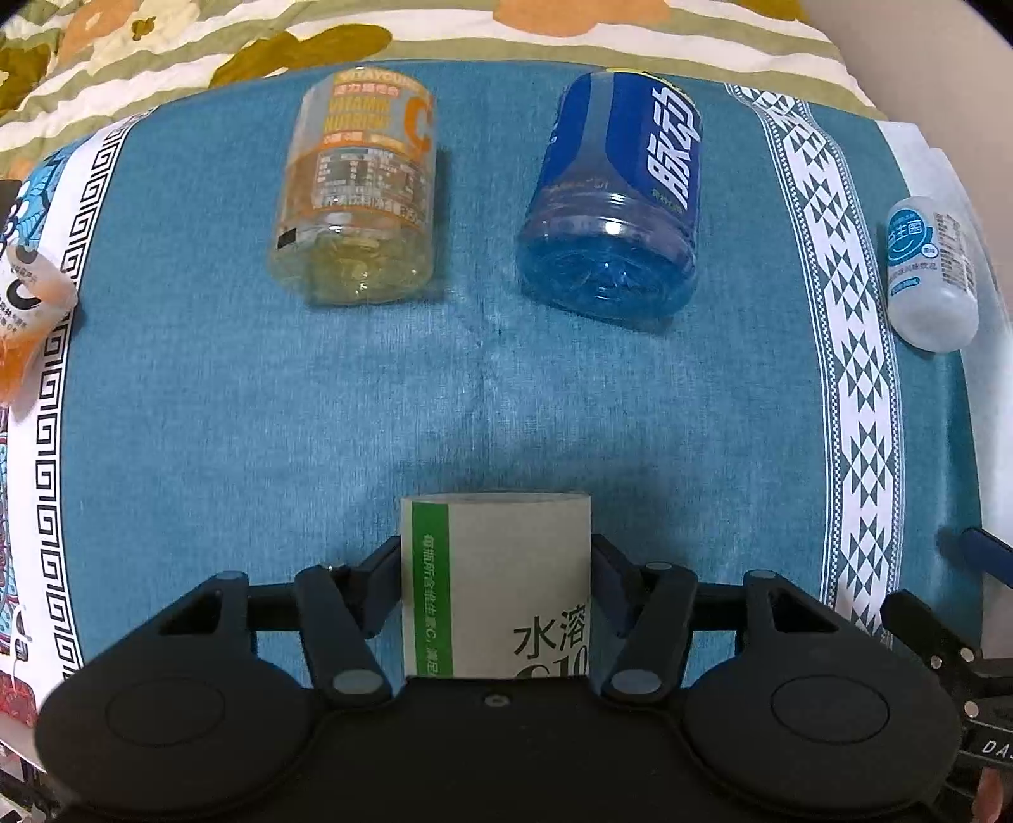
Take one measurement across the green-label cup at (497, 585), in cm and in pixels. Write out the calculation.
Actual span ≈ 5.1 cm
Endpoints: (401, 585), (590, 585)
Span in pixels = 590 − 401 = 189 px
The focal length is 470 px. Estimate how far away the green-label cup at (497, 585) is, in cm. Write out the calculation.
Distance from the camera = focal length × actual span ÷ span in pixels = 470 × 5.1 ÷ 189 = 12.7 cm
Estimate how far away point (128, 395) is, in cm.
17.4
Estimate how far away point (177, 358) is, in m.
0.177
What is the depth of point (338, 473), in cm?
17.8
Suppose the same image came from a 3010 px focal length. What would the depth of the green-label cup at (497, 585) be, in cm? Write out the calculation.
Distance from the camera = focal length × actual span ÷ span in pixels = 3010 × 5.1 ÷ 189 = 81.2 cm
